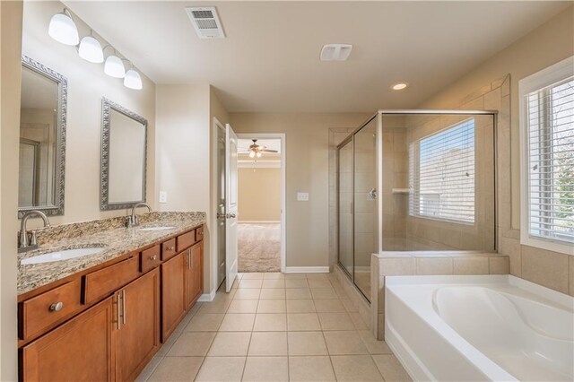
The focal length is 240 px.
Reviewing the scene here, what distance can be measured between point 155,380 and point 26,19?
225 cm

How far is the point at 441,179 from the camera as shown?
247cm

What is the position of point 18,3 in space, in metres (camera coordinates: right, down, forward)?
(-0.85, -0.59, 0.75)

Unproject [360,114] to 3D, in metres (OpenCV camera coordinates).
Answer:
(1.11, -1.15, 3.55)

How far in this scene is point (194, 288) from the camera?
2281mm

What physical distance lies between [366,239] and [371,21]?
1.98 meters

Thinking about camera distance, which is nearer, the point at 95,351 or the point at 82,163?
the point at 95,351

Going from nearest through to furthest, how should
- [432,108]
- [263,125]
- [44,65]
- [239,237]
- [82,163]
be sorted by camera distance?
[44,65], [82,163], [432,108], [263,125], [239,237]

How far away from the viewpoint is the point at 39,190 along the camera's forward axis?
55.2 inches

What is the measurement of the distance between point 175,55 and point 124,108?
0.67 metres

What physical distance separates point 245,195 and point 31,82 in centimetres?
738

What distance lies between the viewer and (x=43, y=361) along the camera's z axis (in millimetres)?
856

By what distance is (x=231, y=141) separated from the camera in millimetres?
2904

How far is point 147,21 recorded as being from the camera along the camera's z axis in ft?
5.40

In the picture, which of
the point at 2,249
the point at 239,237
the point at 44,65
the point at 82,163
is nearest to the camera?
the point at 2,249

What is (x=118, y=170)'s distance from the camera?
206cm

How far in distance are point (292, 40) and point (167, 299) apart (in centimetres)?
219

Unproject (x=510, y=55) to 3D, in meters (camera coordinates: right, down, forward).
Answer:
(1.78, -1.08, 1.89)

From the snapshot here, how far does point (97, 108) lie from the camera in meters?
1.84

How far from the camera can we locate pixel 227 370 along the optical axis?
1580mm

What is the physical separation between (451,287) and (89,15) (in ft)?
10.5

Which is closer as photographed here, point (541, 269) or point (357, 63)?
point (541, 269)

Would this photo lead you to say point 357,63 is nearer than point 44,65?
No
